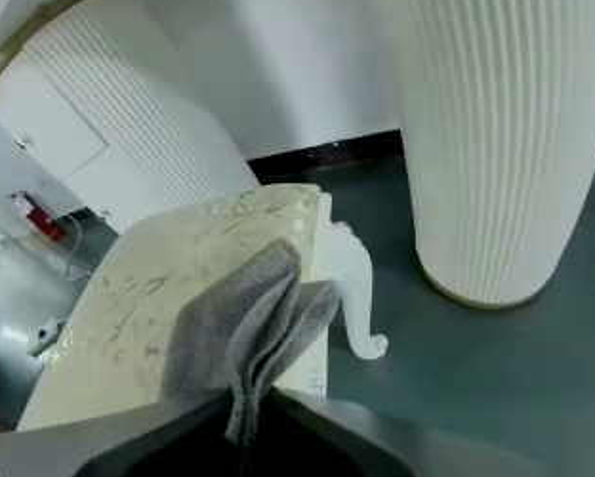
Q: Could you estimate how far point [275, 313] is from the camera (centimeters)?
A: approximately 11.1 cm
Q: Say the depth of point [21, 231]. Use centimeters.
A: approximately 218.0 cm
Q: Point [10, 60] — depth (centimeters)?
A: approximately 27.8 cm
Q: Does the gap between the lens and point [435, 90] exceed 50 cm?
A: no
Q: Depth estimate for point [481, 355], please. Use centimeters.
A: approximately 45.8 cm
